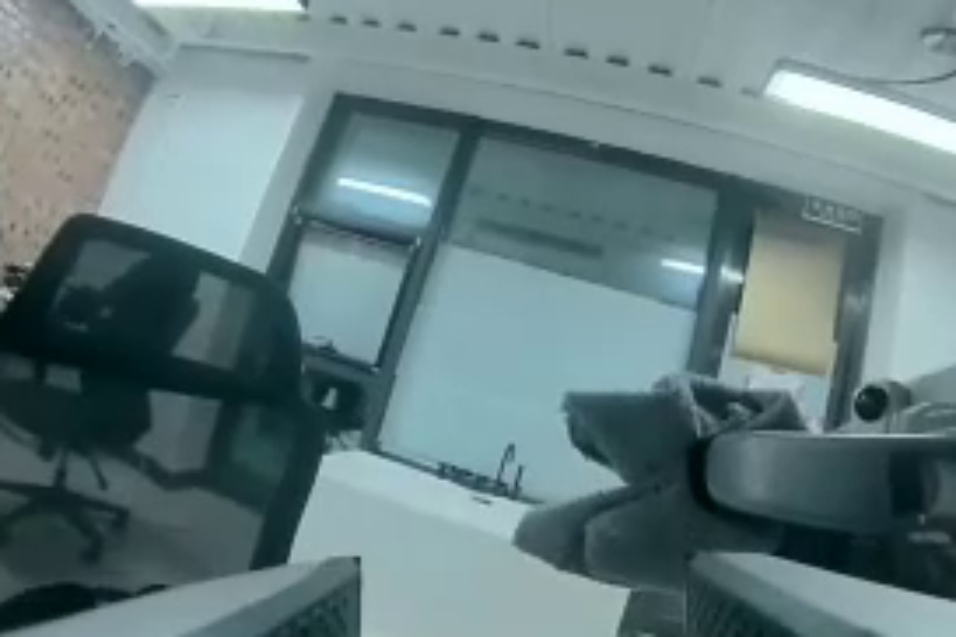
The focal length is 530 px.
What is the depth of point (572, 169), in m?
3.214
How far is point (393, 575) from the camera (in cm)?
200.1
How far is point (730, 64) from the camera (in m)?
2.515
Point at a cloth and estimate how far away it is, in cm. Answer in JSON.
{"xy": [635, 533], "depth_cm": 15.3}
